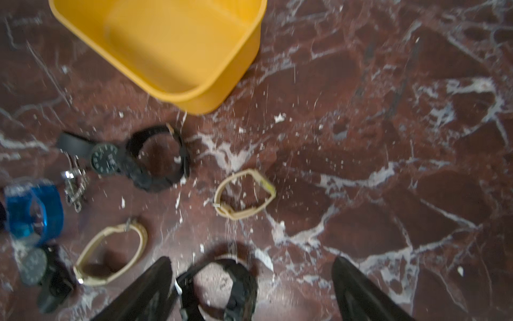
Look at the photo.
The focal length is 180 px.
Relative to my fingers, the black round-dialled watch at pixel (104,160) is on my left.
The camera sees the black round-dialled watch at pixel (104,160) at a depth of 23.5 cm.
